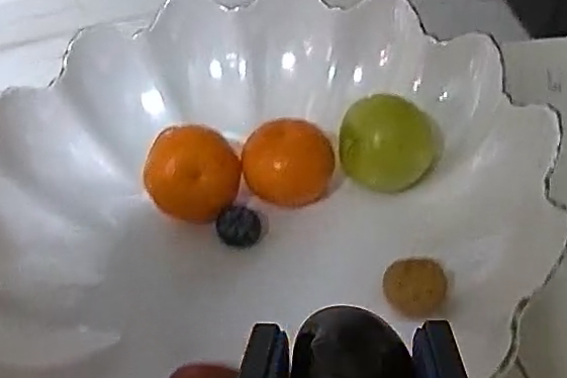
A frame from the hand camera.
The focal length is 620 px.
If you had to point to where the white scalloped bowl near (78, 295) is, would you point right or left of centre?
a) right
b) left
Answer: b
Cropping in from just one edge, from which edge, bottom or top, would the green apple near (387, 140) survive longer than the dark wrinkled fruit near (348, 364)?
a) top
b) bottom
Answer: b
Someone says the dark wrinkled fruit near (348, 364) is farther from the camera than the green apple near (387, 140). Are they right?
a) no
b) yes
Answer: a
